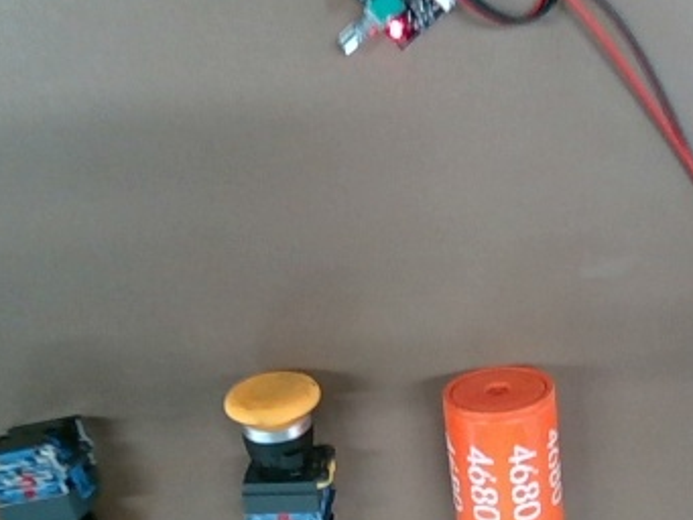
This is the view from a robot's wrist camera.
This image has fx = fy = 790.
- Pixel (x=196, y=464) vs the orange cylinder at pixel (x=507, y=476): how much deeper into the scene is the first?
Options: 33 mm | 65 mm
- 65 mm
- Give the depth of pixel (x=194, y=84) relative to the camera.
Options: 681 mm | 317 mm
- 317 mm
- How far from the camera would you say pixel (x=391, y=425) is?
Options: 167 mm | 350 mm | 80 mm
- 350 mm
